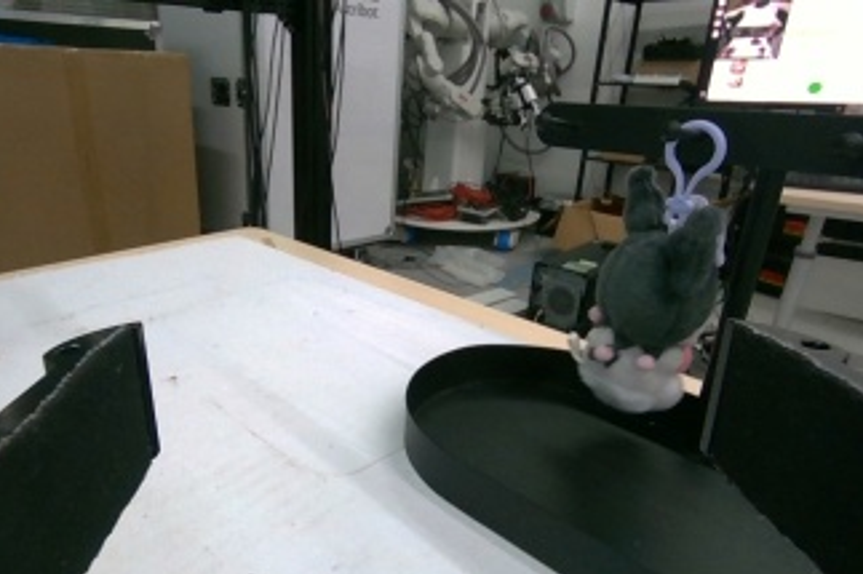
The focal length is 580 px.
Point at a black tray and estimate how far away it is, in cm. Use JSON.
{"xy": [589, 479], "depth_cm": 32.1}
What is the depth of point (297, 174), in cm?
155.9
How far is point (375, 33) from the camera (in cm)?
238.5
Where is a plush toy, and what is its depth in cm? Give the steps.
Pixel: (658, 278)
Endpoints: (615, 404), (677, 225)
Span in pixels = √((677 - 615)² + (404 - 225)²) = 189 px
Actual span ≈ 10.3 cm
Distance = focal length × actual span / span in pixels = 580 × 10.3 / 189 = 31.6 cm
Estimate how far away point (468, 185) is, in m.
3.090
